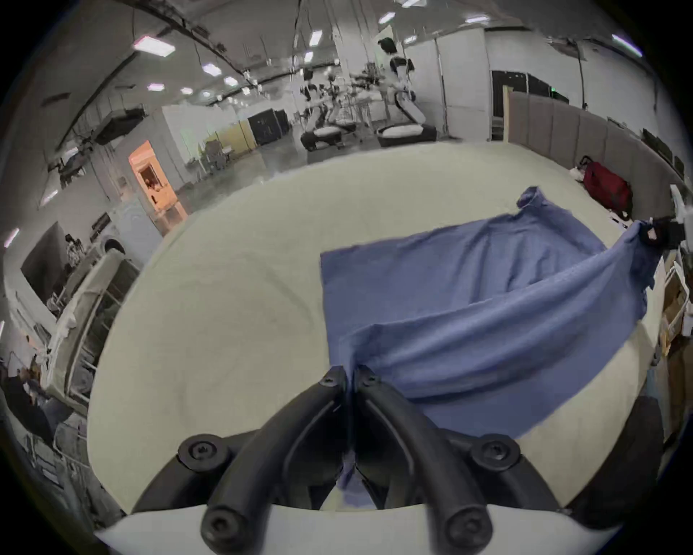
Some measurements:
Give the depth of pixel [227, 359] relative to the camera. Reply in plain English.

I'd say 0.240 meters.

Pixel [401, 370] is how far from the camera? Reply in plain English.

I'd say 0.158 meters.

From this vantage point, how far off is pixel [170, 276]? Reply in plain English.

I'd estimate 0.446 meters.

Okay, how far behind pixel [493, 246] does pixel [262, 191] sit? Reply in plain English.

Roughly 0.438 meters.

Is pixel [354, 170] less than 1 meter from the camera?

Yes.

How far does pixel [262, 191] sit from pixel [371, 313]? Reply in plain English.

0.705 meters

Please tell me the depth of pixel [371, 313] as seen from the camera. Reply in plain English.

0.250 meters or so.

